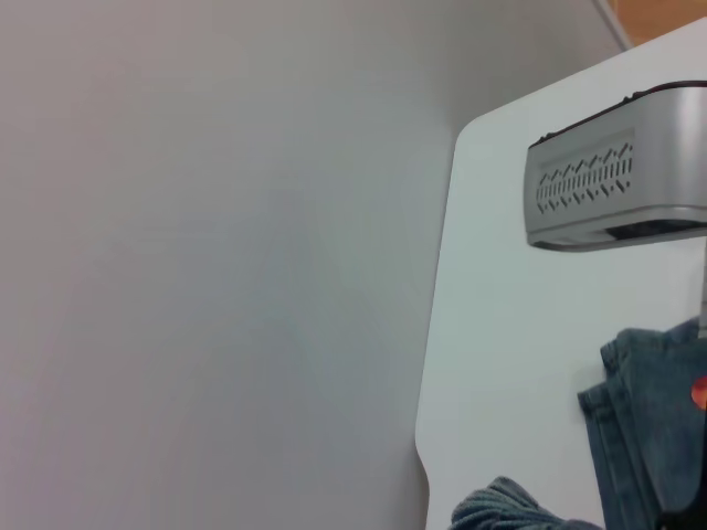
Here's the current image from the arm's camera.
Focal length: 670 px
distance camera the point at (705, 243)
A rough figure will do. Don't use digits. Five hundred three millimetres
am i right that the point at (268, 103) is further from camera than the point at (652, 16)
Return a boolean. False
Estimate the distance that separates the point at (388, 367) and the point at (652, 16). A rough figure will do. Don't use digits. One thousand twenty-five millimetres
